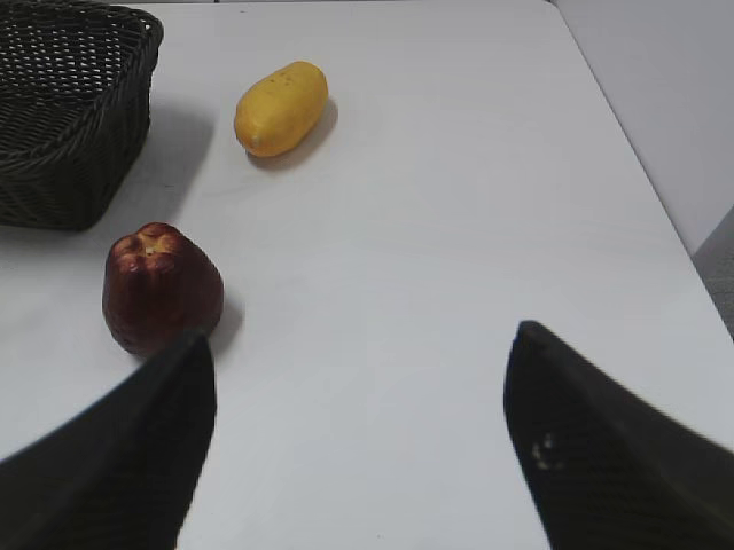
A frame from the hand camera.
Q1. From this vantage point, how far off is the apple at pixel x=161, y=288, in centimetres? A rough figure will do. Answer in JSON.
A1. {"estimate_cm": 33}

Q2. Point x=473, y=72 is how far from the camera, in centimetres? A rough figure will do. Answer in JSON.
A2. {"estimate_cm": 59}

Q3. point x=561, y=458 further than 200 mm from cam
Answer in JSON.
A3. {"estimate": false}

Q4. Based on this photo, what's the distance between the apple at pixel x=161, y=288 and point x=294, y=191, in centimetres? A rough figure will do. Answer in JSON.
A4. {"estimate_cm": 17}

